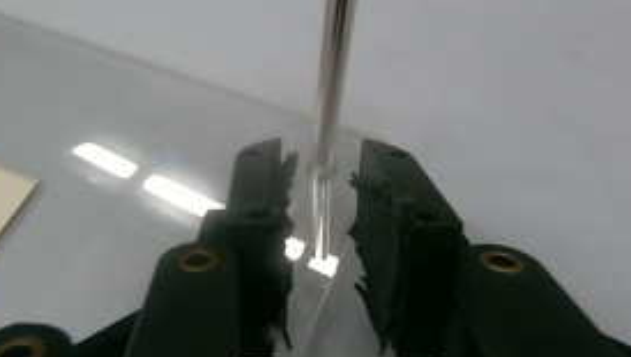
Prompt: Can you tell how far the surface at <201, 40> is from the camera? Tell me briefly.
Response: Its depth is about 17.8 cm.

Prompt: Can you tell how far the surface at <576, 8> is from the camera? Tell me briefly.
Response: Its depth is about 19.3 cm.

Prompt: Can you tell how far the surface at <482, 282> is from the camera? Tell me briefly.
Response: Its depth is about 7.1 cm.

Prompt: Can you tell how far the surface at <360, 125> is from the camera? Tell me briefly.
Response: Its depth is about 15.9 cm.

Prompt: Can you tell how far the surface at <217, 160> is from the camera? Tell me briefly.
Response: Its depth is about 15.0 cm.

